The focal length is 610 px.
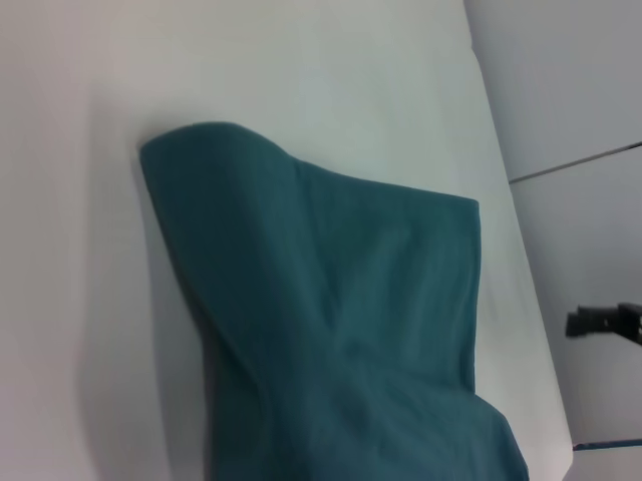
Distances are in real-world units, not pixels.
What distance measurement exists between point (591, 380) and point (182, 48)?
30.03 inches

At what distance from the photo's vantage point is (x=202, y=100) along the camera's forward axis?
31.0 cm

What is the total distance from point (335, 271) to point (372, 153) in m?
0.204

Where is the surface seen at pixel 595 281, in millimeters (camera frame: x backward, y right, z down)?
(-849, 386, 50)

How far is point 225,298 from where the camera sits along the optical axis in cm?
24.0

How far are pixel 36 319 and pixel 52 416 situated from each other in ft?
0.104

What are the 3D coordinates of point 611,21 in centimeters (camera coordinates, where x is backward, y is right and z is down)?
(-83.8, 40.4, -30.5)

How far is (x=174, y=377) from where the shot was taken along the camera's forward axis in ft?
0.806

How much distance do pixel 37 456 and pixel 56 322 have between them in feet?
0.141

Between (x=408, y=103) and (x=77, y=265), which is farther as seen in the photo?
(x=408, y=103)

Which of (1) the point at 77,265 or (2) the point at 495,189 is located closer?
(1) the point at 77,265

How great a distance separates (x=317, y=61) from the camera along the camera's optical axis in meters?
0.438

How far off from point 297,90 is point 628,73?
622mm

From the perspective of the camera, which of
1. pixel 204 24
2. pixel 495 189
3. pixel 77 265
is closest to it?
pixel 77 265

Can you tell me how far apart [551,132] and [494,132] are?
78 mm

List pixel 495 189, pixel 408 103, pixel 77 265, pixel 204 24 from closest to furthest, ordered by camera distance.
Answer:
pixel 77 265 → pixel 204 24 → pixel 408 103 → pixel 495 189

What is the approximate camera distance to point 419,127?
0.600 m

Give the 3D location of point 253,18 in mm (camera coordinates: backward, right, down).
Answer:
(-375, -37, -138)

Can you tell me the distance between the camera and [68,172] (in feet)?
0.749

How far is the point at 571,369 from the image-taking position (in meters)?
0.866

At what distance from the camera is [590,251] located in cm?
85.2

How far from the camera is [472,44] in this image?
0.930 m

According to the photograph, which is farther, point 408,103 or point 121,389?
point 408,103
